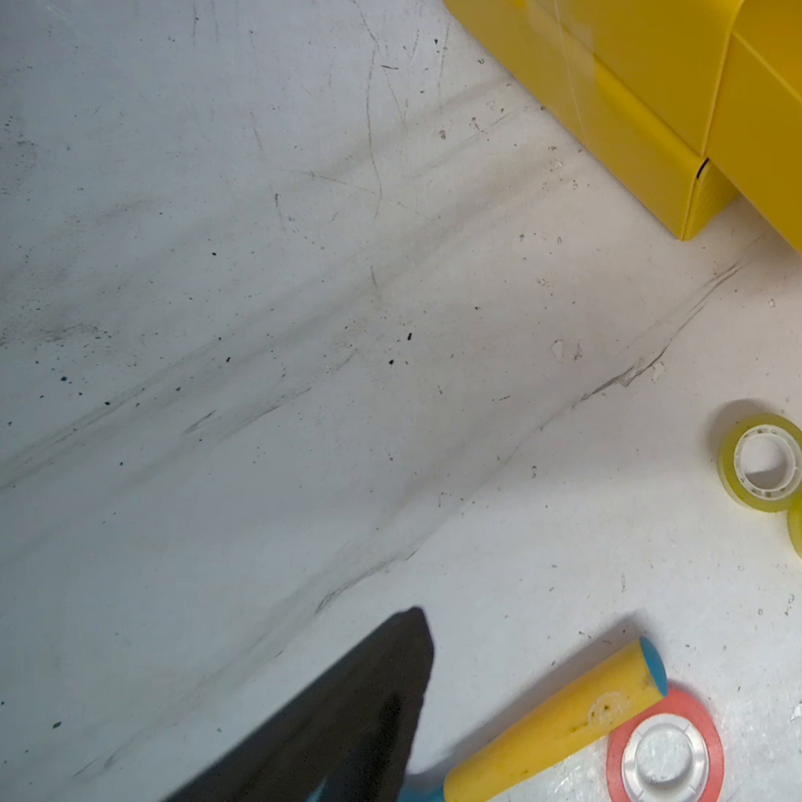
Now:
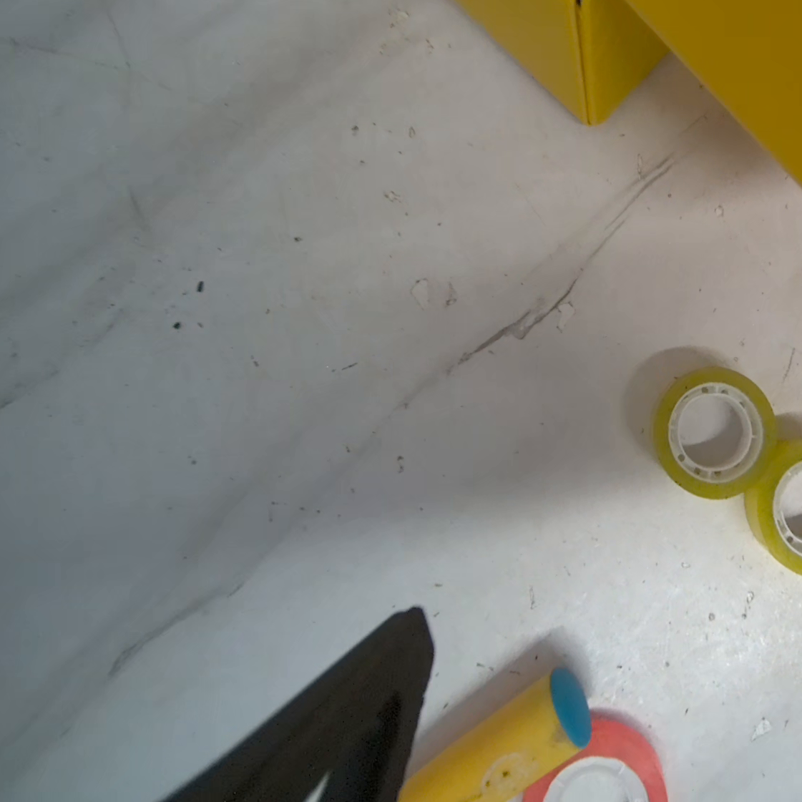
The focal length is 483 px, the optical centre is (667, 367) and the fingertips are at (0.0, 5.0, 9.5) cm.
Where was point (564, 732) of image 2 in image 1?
[652, 679]
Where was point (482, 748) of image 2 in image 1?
[588, 689]
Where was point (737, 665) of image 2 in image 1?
[780, 654]
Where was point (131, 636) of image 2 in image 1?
[333, 584]
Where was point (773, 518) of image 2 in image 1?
out of view
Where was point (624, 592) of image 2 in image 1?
[693, 585]
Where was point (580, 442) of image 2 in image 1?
[664, 465]
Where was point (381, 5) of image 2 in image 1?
[545, 157]
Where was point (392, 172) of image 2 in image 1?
[544, 265]
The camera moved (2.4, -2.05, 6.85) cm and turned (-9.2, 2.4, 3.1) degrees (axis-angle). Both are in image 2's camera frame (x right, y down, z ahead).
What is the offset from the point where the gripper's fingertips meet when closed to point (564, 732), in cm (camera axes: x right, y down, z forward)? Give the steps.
In image 1: (652, 679)
Lens distortion: small
With the camera's turn undone = (652, 679) rotated by (9.2, -2.4, -3.1) degrees = (647, 580)
Shift in y = 580 - 732 = -152 px
Pixels from centre = 580 - 367 = 213 px
Depth = (focal length * move down - pixels from centre * move ahead) / shift = (483 * (-2.05) - 213 * 6.85) / (-152) = (-990.15 - 1459.05) / (-152) = -2449.2 / (-152) = 16.1 cm
Right of the camera: about -3.4 cm
Down from the camera: about 11.4 cm
From the fingertips = (right, down, depth) - fingertips = (-3.4, 11.4, 16.1) - (0.0, 5.0, 9.5) = (-3.4, 6.4, 6.6) cm
Would closing now pinch that exact spot? no
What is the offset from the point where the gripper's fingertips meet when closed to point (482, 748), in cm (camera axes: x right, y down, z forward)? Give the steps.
In image 1: (588, 689)
Lens distortion: small
With the camera's turn undone = (588, 689) rotated by (9.2, -2.4, -3.1) degrees = (589, 593)
Shift in y = 593 - 748 = -155 px
Pixels from centre = 593 - 367 = 226 px
Depth = (focal length * move down - pixels from centre * move ahead) / shift = (483 * (-2.05) - 226 * 6.85) / (-155) = (-990.15 - 1548.1) / (-155) = -2538.25 / (-155) = 16.4 cm
Right of the camera: about -6.3 cm
Down from the camera: about 12.1 cm
From the fingertips = (right, down, depth) - fingertips = (-6.3, 12.1, 16.4) - (0.0, 5.0, 9.5) = (-6.3, 7.1, 6.9) cm
Would closing now pinch that exact spot? no
